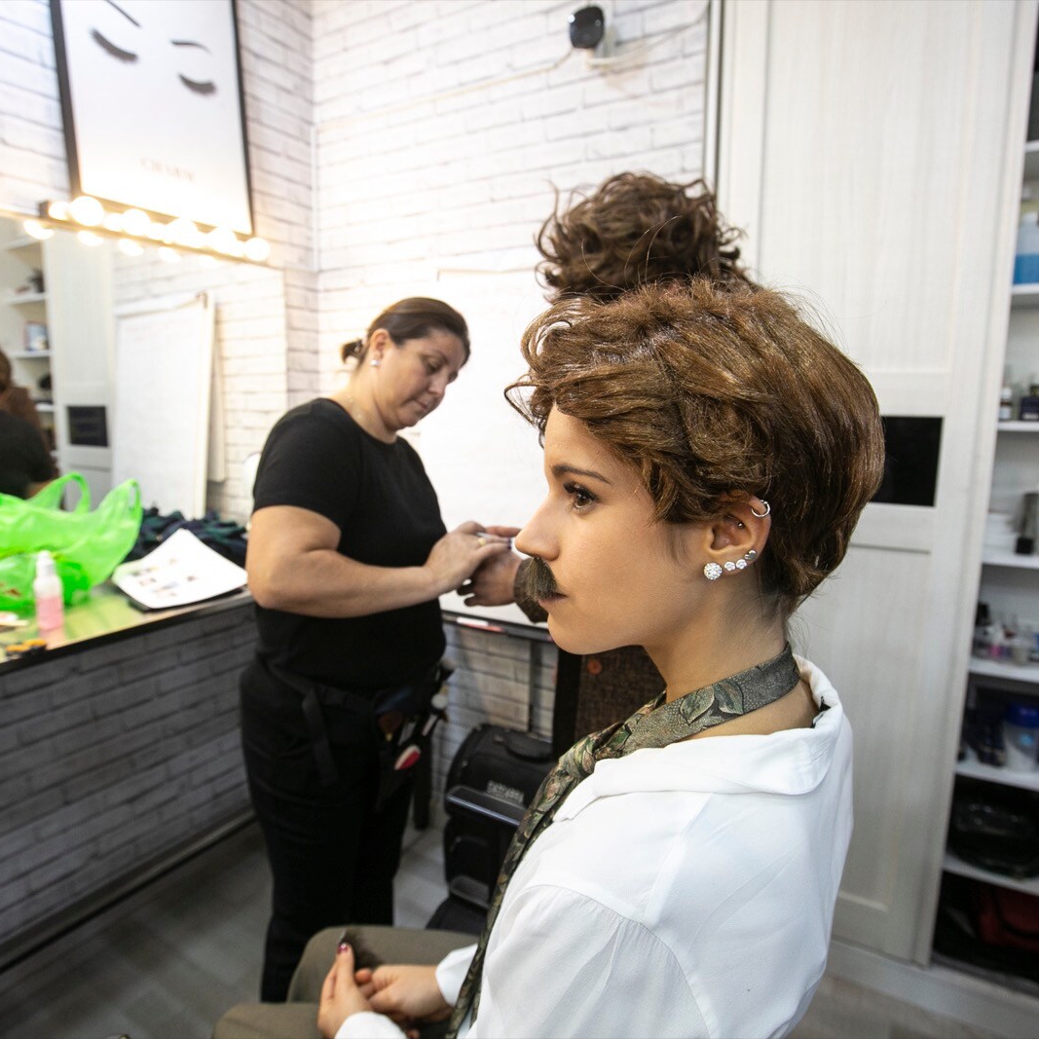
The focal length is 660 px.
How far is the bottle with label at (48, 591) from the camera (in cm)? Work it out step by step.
Endpoints: (44, 550), (52, 632)
Actual span ≈ 22.1 cm
Span in pixels = sqrt((52 - 44)^2 + (632 - 550)^2) = 82 px
Distance = focal length * actual span / span in pixels = 660 * 22.1 / 82 = 177.9 cm
